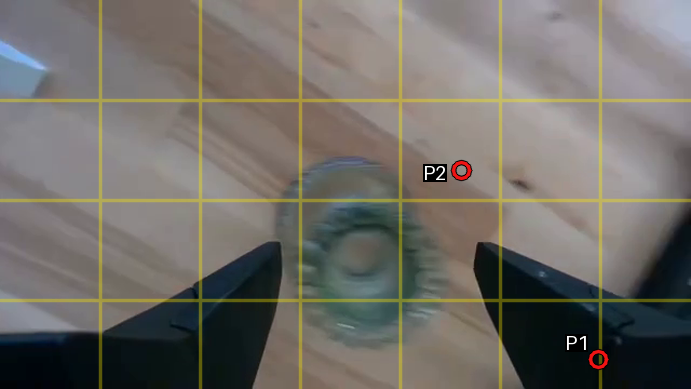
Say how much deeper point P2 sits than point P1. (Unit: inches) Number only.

4.8

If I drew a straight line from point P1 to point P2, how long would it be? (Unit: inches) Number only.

5.1

